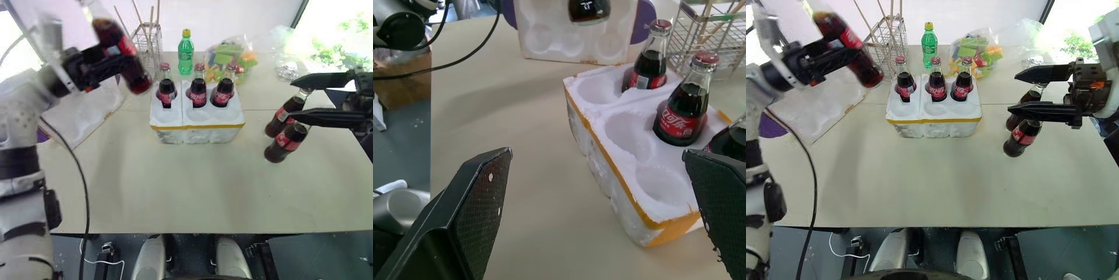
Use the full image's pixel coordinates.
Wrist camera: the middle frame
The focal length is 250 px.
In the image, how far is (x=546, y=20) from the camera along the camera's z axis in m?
0.525

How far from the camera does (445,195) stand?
2.53 inches

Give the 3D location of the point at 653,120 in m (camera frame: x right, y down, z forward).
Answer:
(0.127, -0.026, 0.329)

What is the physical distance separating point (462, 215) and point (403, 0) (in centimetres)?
40.6

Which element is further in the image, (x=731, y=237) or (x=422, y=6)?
(x=422, y=6)

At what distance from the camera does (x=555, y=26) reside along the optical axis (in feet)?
1.744

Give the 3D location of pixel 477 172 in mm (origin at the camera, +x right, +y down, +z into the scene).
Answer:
(-24, 9, 72)

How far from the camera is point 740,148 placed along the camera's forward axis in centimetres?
24.3

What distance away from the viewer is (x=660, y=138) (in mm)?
327

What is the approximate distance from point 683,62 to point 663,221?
1.315ft

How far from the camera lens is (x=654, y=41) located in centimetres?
33.3

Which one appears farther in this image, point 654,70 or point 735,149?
point 654,70

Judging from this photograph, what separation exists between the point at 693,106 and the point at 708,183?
23.5 cm

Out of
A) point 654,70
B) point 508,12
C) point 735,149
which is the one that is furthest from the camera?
point 508,12

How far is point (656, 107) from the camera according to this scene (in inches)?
13.15

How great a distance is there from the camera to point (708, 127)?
0.313 metres

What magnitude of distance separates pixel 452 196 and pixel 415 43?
1.270 feet
